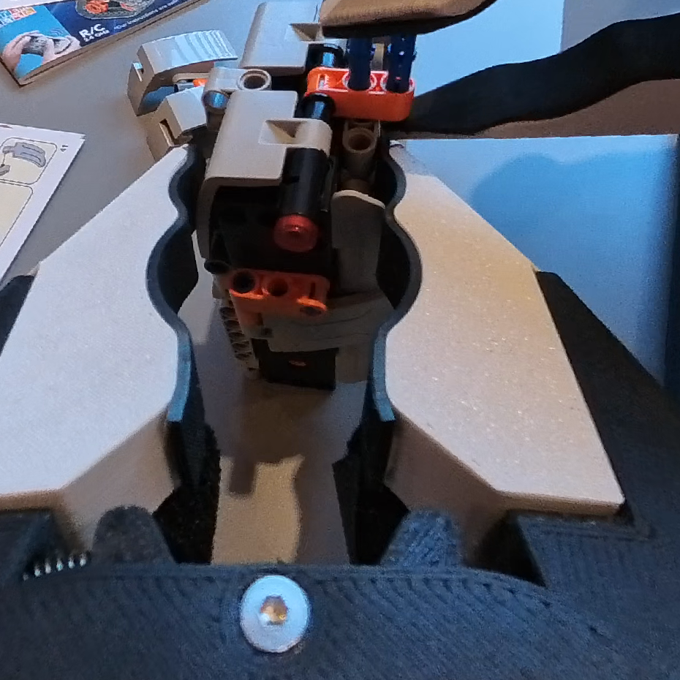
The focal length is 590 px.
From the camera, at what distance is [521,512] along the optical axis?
0.229 ft

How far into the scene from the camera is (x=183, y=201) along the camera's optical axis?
0.111 m

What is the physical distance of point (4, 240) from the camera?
228 mm

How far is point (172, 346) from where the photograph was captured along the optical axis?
0.267ft

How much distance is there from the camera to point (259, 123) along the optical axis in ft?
0.369

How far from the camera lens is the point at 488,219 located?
0.782ft

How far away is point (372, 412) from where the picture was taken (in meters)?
0.081

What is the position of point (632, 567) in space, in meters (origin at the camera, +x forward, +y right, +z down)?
(0.066, 0.028, 0.020)

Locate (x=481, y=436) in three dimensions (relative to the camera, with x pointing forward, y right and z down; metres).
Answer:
(0.075, 0.016, 0.010)

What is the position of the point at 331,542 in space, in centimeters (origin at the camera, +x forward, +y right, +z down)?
(19.3, -0.4, 5.6)

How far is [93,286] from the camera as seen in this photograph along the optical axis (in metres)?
0.089

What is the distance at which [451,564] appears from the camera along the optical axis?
6.4cm
